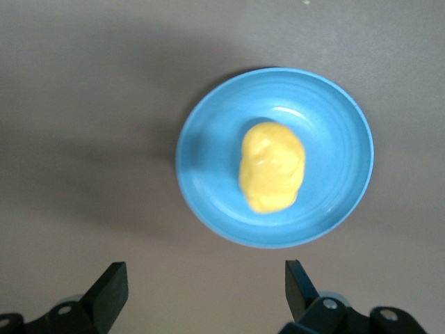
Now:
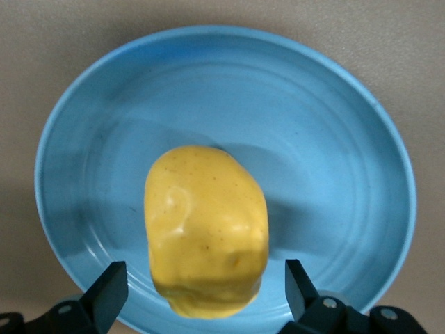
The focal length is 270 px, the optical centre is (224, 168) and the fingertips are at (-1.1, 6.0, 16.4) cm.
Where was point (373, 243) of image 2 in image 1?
[354, 177]
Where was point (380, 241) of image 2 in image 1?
[357, 176]
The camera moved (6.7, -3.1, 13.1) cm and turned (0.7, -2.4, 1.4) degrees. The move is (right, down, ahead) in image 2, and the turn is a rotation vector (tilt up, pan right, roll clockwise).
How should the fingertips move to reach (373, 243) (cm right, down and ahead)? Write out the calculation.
In image 1: (354, 177)
Lens distortion: small
With the camera's turn undone = (354, 177) rotated by (-0.7, 2.4, -1.4) degrees = (369, 177)
Parallax in y = 177 - 243 = -66 px
Pixels from centre = 177 - 168 = 9 px
Depth = (focal length · move down - pixels from centre · move ahead) / parallax = (270 · (-3.1) - 9 · 13.1) / (-66) = (-837 - 117.9) / (-66) = -954.9 / (-66) = 14.5 cm
Right of the camera = (x - centre x) · depth / focal length = (373 - 224) · 14.5 / 270 = 8.0 cm
Down from the camera = (y - centre y) · depth / focal length = (243 - 168) · 14.5 / 270 = 4.0 cm
Offset = (right, down, depth) - fingertips = (8.0, 4.0, 14.5) - (-1.1, 6.0, 16.4) = (9.1, -2.0, -1.9) cm
Is that point where the fingertips would close? no
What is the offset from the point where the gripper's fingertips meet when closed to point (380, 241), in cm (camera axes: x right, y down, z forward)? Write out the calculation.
In image 1: (357, 176)
Lens distortion: small
With the camera's turn undone = (357, 176) rotated by (-0.7, 2.4, -1.4) degrees = (372, 176)
Parallax in y = 176 - 241 = -65 px
Pixels from centre = 176 - 168 = 8 px
Depth = (focal length · move down - pixels from centre · move ahead) / parallax = (270 · (-3.1) - 8 · 13.1) / (-65) = (-837 - 104.8) / (-65) = -941.8 / (-65) = 14.5 cm
Right of the camera = (x - centre x) · depth / focal length = (380 - 224) · 14.5 / 270 = 8.4 cm
Down from the camera = (y - centre y) · depth / focal length = (241 - 168) · 14.5 / 270 = 3.9 cm
Offset = (right, down, depth) - fingertips = (8.4, 3.9, 14.5) - (-1.1, 6.0, 16.4) = (9.5, -2.1, -1.9) cm
Is that point where the fingertips would close? no
